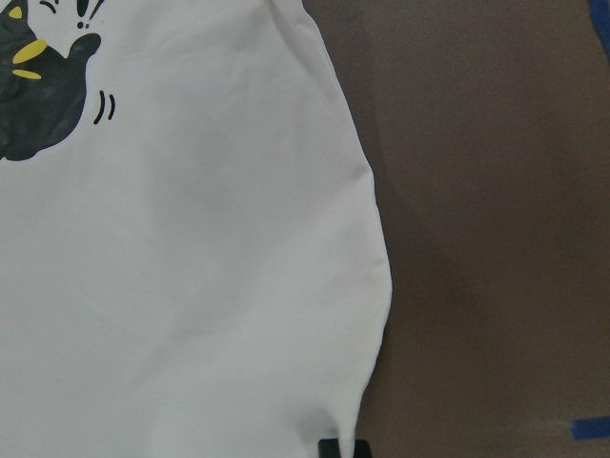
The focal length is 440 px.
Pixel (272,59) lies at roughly 25.3 cm from the camera.
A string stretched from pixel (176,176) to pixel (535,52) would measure 20.8 cm.
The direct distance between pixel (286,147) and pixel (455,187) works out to 9.5 cm.
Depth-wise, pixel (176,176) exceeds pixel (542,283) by 3.6 cm.
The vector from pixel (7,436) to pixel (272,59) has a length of 27.5 cm.
